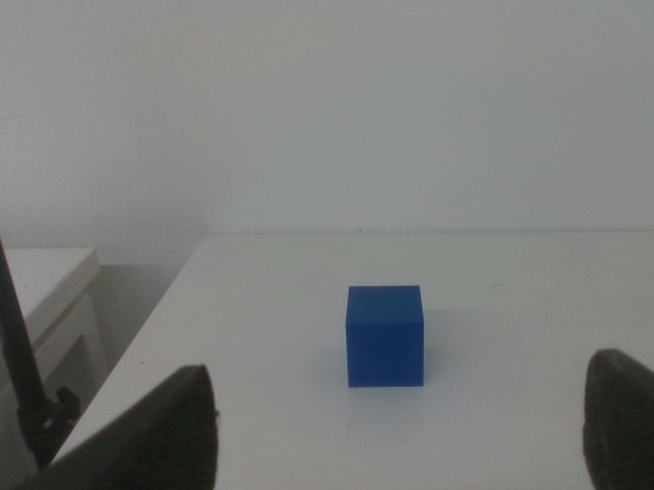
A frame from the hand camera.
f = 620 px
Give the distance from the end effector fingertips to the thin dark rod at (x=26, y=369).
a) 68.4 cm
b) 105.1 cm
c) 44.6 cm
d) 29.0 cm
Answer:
c) 44.6 cm
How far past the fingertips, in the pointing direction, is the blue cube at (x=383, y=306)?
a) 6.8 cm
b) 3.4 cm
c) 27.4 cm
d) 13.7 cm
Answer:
c) 27.4 cm
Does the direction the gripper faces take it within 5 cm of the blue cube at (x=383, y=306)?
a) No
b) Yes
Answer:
a) No
